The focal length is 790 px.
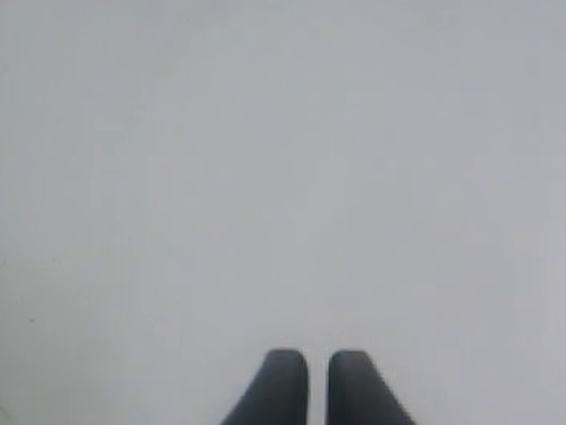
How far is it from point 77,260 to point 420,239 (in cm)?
33.5

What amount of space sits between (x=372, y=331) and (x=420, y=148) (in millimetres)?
194

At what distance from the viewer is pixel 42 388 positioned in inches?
28.70

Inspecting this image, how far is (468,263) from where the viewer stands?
2.696ft

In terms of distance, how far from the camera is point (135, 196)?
72.7cm

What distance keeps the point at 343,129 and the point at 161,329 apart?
0.852 feet

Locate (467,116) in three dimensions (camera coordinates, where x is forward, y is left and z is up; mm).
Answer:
(791, -187, 97)

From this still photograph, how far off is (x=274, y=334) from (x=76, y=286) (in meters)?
0.196

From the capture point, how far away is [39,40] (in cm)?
68.1

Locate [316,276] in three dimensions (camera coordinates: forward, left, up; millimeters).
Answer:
(783, -34, -64)

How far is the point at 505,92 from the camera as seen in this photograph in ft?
2.608

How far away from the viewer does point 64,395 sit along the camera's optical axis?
0.737 metres

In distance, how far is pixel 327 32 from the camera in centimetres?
74.0

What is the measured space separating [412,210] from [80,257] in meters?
0.324

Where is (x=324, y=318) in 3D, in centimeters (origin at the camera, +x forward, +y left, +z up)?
(79.4, -4.2, -10.7)

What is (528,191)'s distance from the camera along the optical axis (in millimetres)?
823

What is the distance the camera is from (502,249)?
828mm

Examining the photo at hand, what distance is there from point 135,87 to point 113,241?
0.461ft
